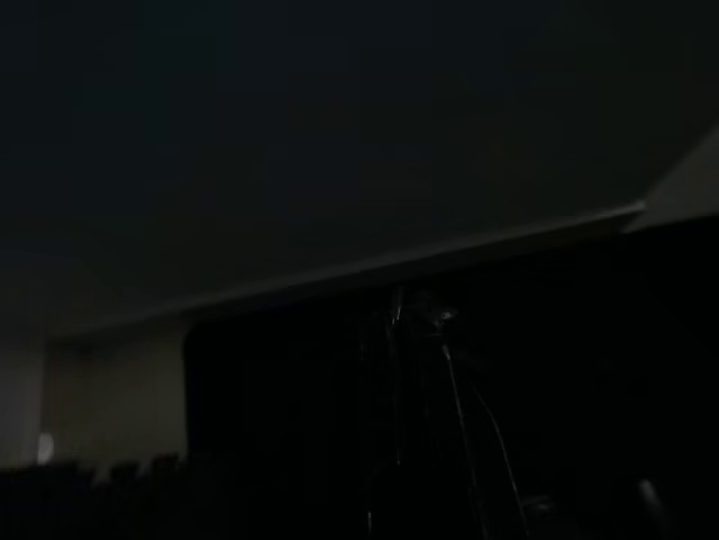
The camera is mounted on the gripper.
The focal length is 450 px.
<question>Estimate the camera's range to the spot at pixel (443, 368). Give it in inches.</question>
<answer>~4.1 inches.</answer>
